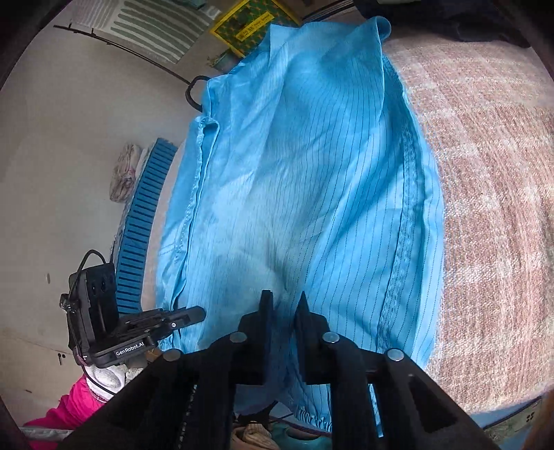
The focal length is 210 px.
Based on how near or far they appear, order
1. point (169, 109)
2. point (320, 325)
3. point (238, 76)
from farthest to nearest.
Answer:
1. point (169, 109)
2. point (238, 76)
3. point (320, 325)

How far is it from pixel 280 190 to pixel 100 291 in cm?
24.9

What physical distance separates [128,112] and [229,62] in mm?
1406

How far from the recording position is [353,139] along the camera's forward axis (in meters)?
0.15

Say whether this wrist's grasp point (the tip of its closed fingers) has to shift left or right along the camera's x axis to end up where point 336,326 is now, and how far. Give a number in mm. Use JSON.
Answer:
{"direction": "right", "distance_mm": 34}

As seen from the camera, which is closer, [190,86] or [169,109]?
[190,86]

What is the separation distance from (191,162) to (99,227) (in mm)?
2625

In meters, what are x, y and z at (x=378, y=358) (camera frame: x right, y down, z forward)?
(0.042, 0.049, 0.072)

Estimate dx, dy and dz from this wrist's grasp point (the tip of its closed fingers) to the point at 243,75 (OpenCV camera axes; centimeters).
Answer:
(-7.6, -37.8, 21.0)

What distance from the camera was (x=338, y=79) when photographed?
0.589ft

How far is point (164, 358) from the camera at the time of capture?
0.07 m

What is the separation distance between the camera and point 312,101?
0.19m

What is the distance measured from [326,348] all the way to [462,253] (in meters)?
0.10

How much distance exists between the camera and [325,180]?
0.515 feet

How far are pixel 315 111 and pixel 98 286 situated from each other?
31.9cm

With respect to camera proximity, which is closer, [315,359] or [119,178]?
[315,359]

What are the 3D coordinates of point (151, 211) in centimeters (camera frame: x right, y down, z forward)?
(-118.2, -27.3, 170.7)

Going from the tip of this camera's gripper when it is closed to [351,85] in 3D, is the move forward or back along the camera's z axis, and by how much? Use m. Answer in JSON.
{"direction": "forward", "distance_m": 0.036}

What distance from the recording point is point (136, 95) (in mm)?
1234

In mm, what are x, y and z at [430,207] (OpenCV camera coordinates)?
(89, -20, 101)

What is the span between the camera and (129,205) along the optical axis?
166.9 cm

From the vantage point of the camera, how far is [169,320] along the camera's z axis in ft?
0.68

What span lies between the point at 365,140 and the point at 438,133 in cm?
6.2

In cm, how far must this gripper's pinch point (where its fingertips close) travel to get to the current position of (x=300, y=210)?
7.6

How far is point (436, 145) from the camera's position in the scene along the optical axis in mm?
113

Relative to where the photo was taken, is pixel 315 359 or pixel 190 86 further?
pixel 190 86

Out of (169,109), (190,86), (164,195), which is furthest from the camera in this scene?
(169,109)
